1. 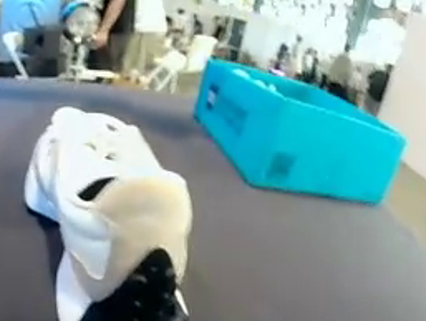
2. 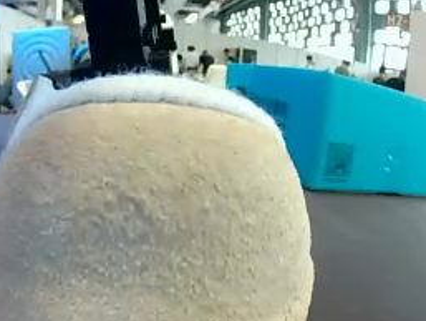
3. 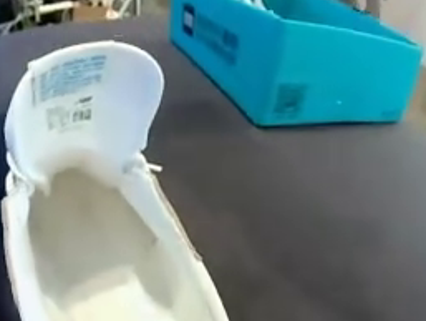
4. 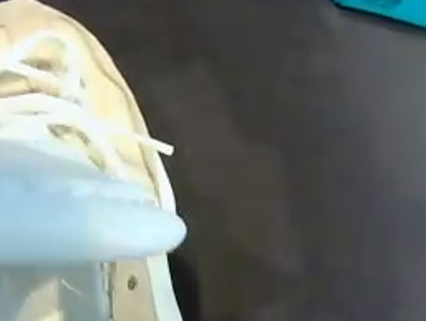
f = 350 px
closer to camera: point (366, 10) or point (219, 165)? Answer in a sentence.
The closer one is point (219, 165).
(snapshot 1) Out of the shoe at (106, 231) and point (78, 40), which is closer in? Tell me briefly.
the shoe at (106, 231)
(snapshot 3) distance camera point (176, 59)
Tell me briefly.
0.60 metres or so.
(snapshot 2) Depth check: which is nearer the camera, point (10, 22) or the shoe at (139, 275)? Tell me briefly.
Going with the shoe at (139, 275).
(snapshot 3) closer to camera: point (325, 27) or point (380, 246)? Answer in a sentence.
Point (380, 246) is in front.
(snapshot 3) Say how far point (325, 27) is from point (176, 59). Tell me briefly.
About 0.29 metres apart.
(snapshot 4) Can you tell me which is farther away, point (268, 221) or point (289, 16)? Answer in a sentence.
Point (289, 16) is further away.
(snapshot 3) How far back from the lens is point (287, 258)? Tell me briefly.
0.28 metres, roughly.
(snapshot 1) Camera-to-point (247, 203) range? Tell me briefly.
About 0.47 metres.
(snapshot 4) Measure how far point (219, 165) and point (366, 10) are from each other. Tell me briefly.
About 0.21 metres apart.
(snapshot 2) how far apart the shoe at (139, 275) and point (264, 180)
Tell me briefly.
0.03 metres
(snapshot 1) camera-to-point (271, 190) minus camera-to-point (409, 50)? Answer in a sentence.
My estimate is -4.92 metres.
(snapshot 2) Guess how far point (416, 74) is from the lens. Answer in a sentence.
I'd estimate 5.35 metres.
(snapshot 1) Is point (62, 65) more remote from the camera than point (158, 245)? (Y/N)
Y
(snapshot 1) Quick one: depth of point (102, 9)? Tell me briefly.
Maybe 2.72 metres.
